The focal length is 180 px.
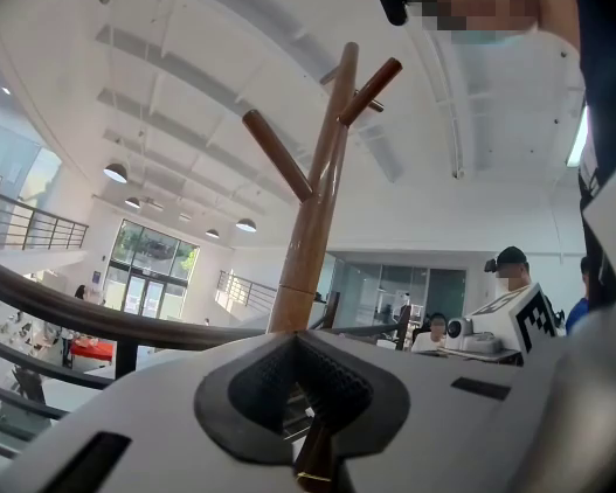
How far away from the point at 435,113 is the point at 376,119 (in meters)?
0.80

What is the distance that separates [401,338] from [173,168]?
615.4 centimetres

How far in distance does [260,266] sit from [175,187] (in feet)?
12.21

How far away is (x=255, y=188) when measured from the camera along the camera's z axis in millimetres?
4606

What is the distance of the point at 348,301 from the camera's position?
514.9cm

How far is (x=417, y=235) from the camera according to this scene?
2.87m

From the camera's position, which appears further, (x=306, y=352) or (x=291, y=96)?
(x=291, y=96)

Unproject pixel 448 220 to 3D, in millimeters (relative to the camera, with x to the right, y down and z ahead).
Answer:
(2388, -441, 2566)

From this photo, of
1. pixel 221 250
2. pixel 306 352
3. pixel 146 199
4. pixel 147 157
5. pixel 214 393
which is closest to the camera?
pixel 214 393

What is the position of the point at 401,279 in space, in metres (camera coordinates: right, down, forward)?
(2.474, 0.879, 4.351)

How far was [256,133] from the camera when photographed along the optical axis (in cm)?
12.1

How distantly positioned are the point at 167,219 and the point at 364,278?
22.219ft

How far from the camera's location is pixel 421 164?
2617mm

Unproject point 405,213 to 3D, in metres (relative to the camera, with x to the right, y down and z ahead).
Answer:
(1.831, -0.623, 3.084)

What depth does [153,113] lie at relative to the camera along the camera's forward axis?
2.32 metres

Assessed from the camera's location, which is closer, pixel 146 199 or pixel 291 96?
pixel 291 96

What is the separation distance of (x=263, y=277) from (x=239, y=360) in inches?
215.29

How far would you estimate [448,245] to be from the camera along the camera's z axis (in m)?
2.50

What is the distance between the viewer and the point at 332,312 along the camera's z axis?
133.44 inches

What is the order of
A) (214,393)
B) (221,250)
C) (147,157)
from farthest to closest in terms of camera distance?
1. (221,250)
2. (147,157)
3. (214,393)

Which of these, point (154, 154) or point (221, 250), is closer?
point (154, 154)

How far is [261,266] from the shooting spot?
5.49 meters

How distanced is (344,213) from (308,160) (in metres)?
1.42
